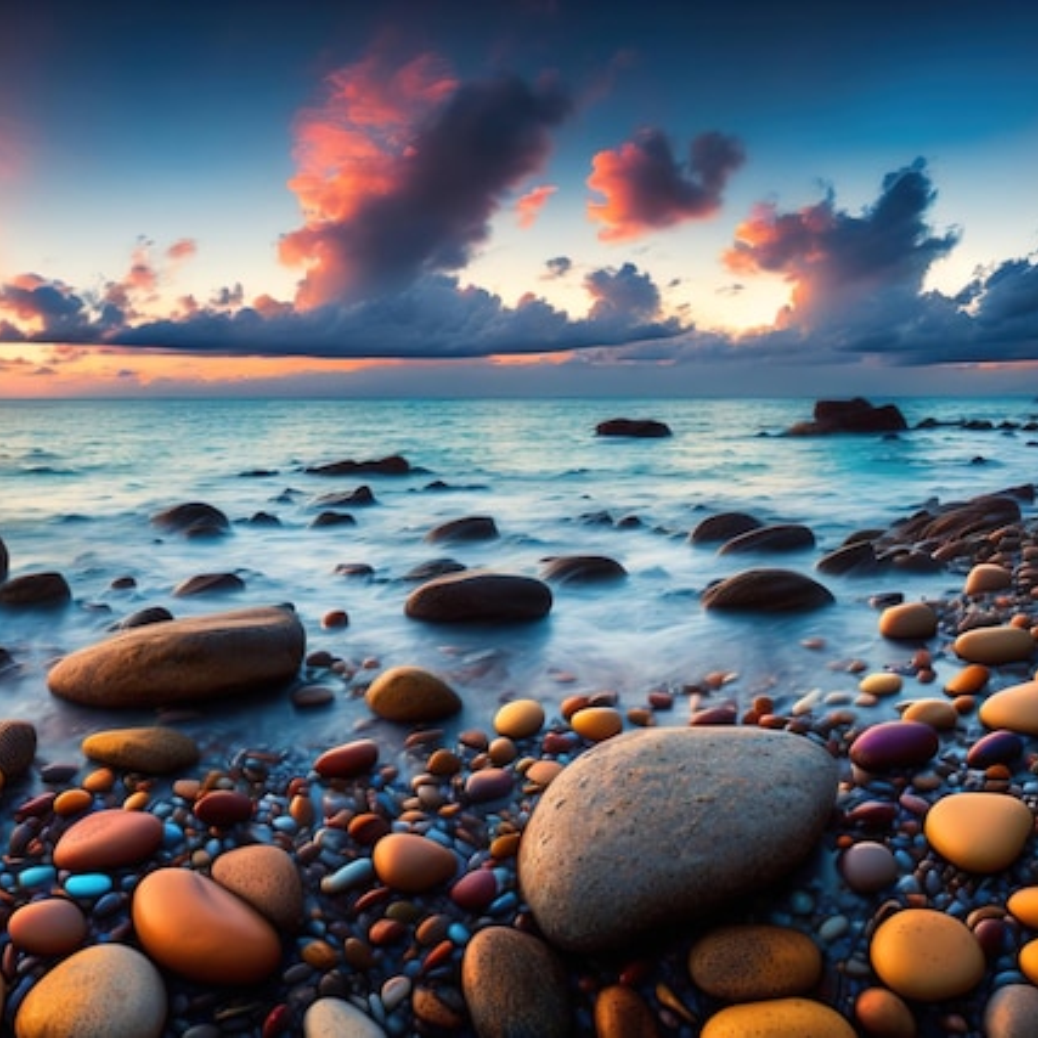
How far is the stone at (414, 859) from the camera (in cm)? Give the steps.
Edges: (372, 862), (457, 862)
Physical span ≈ 27.6 cm
Span in pixels = 457 - 372 = 85 px
Focal length ≈ 740 px
Depth = focal length * physical span / span in pixels = 740 * 27.6 / 85 = 240.3 cm
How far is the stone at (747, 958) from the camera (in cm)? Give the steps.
Edges: (688, 972), (823, 956)
Physical span ≈ 36.5 cm
Span in pixels = sqrt((823 - 688)^2 + (972 - 956)^2) = 136 px
Depth = focal length * physical span / span in pixels = 740 * 36.5 / 136 = 198.6 cm
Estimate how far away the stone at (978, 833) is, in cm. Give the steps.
Edges: (923, 828), (1033, 828)
Physical span ≈ 34.6 cm
Span in pixels = 1033 - 923 = 110 px
Depth = focal length * physical span / span in pixels = 740 * 34.6 / 110 = 232.8 cm
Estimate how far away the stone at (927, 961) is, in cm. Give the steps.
Edges: (869, 957), (985, 957)
Physical span ≈ 30.4 cm
Span in pixels = 985 - 869 = 116 px
Depth = focal length * physical span / span in pixels = 740 * 30.4 / 116 = 193.9 cm
